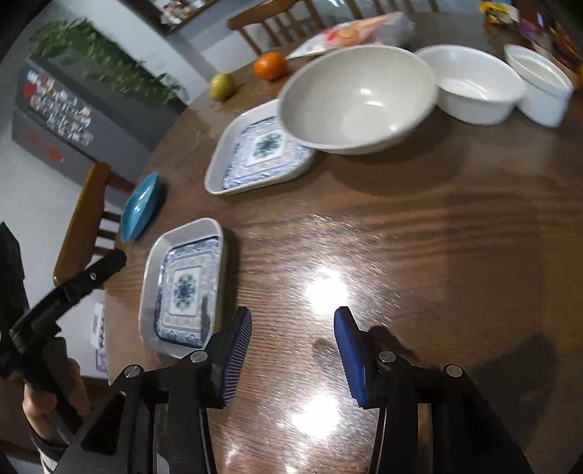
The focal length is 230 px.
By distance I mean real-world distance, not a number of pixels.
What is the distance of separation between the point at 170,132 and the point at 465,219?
704 mm

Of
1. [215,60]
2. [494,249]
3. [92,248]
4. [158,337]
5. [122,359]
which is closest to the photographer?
[494,249]

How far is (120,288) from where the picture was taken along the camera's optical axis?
13.78 inches

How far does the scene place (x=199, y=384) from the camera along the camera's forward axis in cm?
6.1

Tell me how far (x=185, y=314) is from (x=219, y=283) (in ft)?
0.21

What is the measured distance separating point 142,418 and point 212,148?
14.97 inches

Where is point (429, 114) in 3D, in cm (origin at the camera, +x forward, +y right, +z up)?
(18.4, 13.9, 12.7)

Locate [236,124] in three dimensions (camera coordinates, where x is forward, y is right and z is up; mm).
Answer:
(318, -82, 171)

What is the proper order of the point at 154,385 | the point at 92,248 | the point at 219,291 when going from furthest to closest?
the point at 92,248 > the point at 219,291 > the point at 154,385

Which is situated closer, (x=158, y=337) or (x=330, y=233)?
(x=330, y=233)

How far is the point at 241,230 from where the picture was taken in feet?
0.78

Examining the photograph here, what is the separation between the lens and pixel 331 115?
22.5 cm

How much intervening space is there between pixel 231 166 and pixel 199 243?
0.358 ft

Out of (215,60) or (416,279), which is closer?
(416,279)

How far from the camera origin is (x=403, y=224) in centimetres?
16.0

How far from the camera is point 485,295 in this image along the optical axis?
0.11 metres

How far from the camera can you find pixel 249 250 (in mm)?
221

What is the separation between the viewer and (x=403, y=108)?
176 mm

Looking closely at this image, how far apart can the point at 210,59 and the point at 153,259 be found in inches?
57.84

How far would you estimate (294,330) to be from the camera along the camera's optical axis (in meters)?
0.17

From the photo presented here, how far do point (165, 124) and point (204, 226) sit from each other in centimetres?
131.2

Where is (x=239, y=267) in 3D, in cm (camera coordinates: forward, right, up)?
(21.9, -5.0, -2.9)
